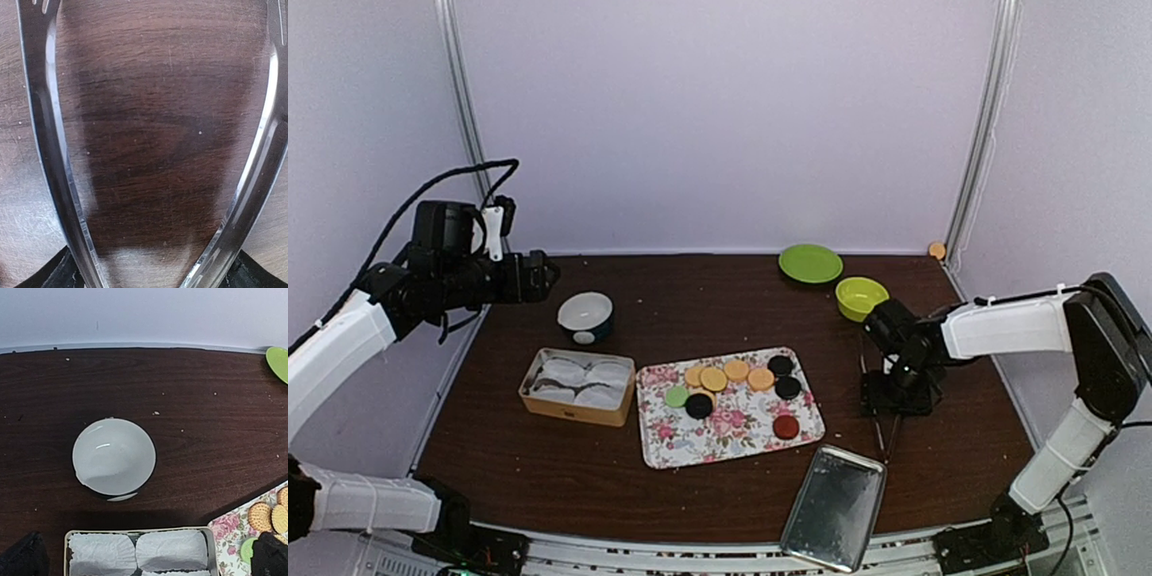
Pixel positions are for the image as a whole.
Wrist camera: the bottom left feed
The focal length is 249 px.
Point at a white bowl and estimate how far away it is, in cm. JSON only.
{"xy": [114, 457], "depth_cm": 36.7}
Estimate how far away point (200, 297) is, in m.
0.48
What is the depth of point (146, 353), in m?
0.53
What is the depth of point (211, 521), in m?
0.34
